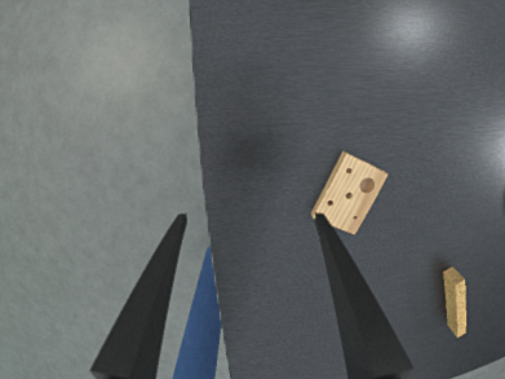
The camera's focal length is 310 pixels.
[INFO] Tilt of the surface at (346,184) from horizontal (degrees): 0
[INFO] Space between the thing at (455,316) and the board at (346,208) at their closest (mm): 160
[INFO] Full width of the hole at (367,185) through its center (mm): 16
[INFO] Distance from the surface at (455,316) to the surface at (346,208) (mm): 246
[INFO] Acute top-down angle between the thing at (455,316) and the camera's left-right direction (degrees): 67
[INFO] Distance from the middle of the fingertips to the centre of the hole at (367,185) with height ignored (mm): 119
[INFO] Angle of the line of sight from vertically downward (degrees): 18
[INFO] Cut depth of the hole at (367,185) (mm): 9
